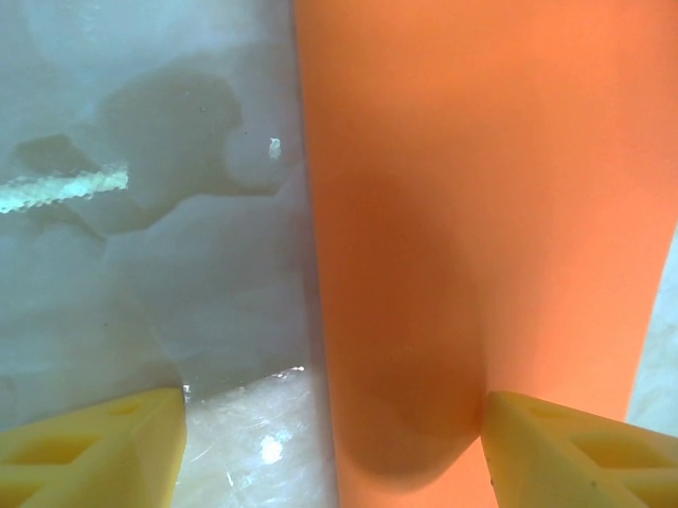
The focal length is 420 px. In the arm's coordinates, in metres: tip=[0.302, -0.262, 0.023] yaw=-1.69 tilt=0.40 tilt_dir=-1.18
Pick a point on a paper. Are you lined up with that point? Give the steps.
Paper: at (486, 213)
Spot straight below the gripper: (319, 383)
Gap right in the picture ≈ 0.040 m
Gap up in the picture ≈ 0.042 m
Picture right, in the arm's axes = (cos(yaw), sin(yaw)) = (cos(-1.69), sin(-1.69)) = (-0.119, -0.993)
Picture up, in the arm's axes = (-sin(yaw), cos(yaw)) = (0.993, -0.119)
Move = gap right * picture right + gap up * picture up = 0.040 * (-0.119, -0.993) + 0.042 * (0.993, -0.119) = (0.037, -0.045) m
Target = tip + move = (0.302, -0.262) + (0.037, -0.045) = (0.339, -0.307) m
Length of the move = sqrt(0.037^2 + (-0.045)^2) = 0.058 m
Lined up (within 0.02 m)? 0.058 >= 0.02, so no
